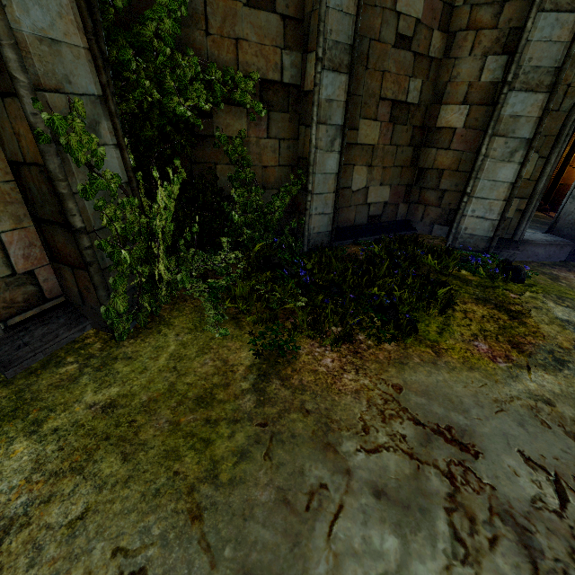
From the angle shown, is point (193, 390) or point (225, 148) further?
point (225, 148)

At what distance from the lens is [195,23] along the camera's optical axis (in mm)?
3992

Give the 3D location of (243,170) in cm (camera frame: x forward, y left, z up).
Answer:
(502, 78, 205)

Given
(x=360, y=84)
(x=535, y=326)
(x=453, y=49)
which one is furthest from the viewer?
(x=453, y=49)

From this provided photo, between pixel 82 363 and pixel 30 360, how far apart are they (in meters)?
0.50

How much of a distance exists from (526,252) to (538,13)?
4862 mm

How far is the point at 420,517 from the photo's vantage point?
2.01 meters

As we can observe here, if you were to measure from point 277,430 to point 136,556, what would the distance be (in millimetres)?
1178

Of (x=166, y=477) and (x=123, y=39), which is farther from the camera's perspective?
(x=123, y=39)

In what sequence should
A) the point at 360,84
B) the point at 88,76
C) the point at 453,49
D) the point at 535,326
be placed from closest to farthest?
the point at 88,76, the point at 535,326, the point at 360,84, the point at 453,49

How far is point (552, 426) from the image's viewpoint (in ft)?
9.02

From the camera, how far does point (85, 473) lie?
2158 millimetres

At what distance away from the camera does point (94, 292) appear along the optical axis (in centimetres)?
324

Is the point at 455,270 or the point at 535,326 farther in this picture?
the point at 455,270

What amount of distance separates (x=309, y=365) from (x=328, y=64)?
467cm

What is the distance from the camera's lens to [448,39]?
6.14 m

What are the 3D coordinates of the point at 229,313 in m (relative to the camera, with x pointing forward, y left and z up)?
(3.88, 0.78, -0.35)

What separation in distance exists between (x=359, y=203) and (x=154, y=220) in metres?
4.78

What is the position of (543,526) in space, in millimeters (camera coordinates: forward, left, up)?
(2029, -1804, -1684)

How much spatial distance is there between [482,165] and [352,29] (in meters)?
3.77

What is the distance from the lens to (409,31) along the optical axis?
565 centimetres

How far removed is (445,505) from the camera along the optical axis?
2092mm

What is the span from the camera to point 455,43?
6117mm
